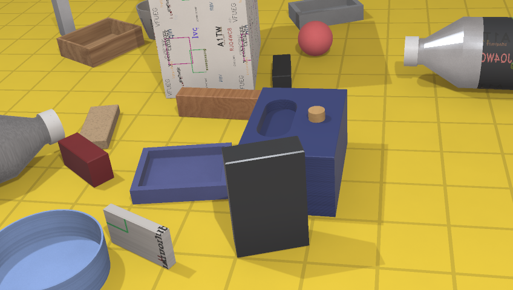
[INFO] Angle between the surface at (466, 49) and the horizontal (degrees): 61
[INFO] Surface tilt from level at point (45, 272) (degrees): 0
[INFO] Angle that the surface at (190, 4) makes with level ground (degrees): 90
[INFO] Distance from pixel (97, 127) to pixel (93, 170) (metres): 0.086
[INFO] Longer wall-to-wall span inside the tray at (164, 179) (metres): 0.067
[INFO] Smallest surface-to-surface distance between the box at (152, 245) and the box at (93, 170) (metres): 0.074
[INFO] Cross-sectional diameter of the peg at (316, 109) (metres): 0.013
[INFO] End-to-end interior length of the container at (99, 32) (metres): 0.075
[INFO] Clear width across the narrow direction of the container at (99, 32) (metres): 0.061
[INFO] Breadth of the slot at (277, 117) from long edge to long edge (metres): 0.027
